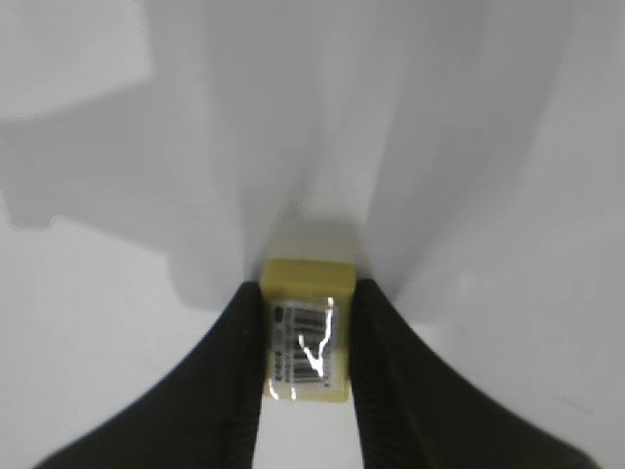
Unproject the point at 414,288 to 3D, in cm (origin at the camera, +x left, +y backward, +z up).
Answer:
(-2.3, -11.0, -1.7)

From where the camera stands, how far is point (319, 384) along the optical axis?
0.358 ft

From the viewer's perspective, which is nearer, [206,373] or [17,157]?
[206,373]

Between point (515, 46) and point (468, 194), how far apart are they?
0.097 feet

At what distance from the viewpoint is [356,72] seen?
0.091 m

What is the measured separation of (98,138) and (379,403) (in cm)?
7.6

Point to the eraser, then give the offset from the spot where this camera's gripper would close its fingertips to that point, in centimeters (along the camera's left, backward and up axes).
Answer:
(305, 342), offset (0.1, 1.5, -0.2)

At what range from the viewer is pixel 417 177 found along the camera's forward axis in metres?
0.099

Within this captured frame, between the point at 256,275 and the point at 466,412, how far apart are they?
0.058 meters

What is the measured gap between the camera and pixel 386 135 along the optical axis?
9.6cm

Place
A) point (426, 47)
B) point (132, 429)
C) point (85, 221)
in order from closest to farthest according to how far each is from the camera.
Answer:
1. point (132, 429)
2. point (426, 47)
3. point (85, 221)

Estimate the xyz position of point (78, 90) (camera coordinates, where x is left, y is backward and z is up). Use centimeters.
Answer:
(4.7, -9.6, 2.5)

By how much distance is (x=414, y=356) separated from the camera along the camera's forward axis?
8.4 cm

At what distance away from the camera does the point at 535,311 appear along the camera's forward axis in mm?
111

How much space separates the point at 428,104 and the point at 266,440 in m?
0.100

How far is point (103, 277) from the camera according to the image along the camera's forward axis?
0.115m

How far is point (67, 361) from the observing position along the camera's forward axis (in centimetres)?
12.6
